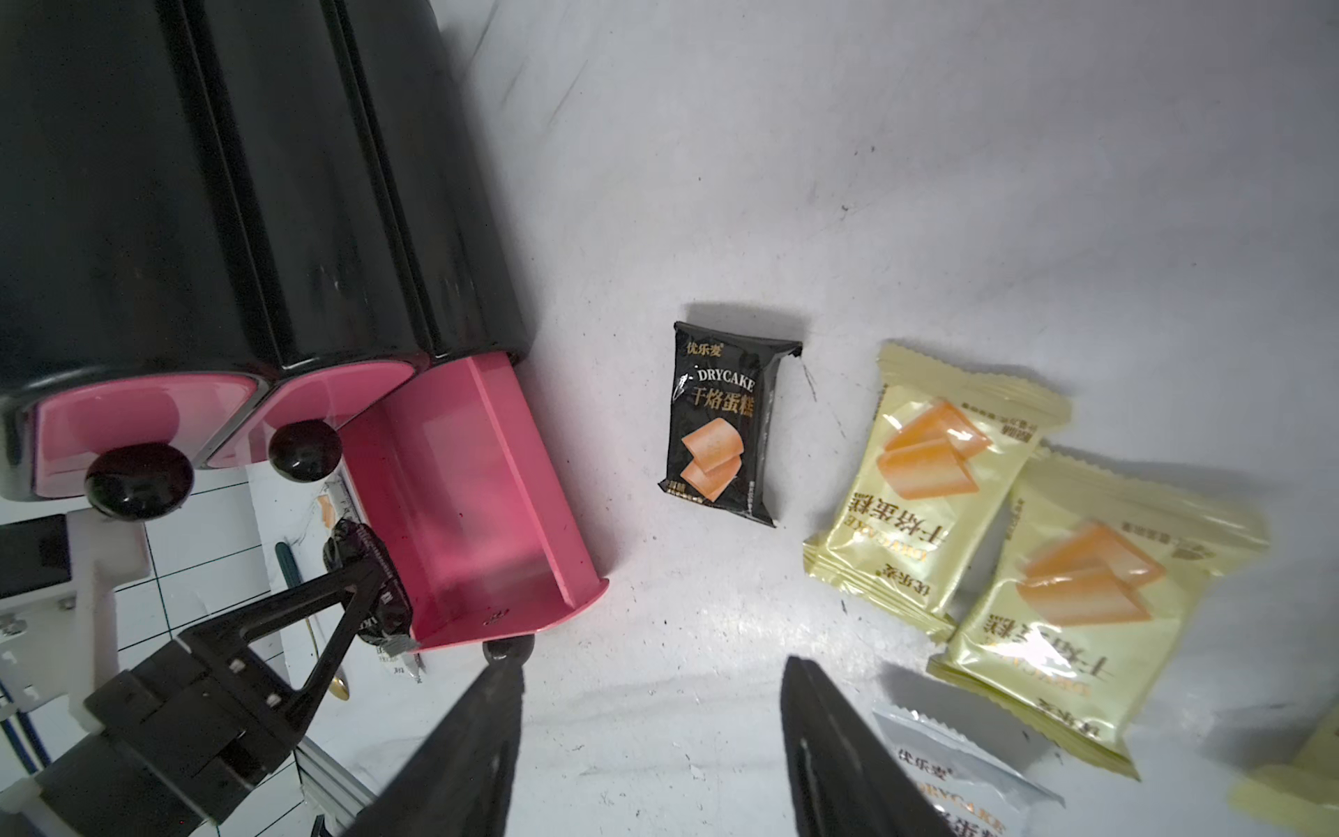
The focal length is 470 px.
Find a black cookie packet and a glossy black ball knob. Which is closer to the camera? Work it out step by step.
Black cookie packet: at (722, 364), depth ≈ 18.5 cm
Glossy black ball knob: at (304, 446), depth ≈ 23.1 cm
Comparison: 18.5 < 23.1
Closer: black cookie packet
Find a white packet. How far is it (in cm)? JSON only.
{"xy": [973, 789], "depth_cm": 16.7}
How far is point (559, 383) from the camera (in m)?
0.260
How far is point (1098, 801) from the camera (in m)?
0.150
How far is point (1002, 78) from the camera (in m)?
0.139
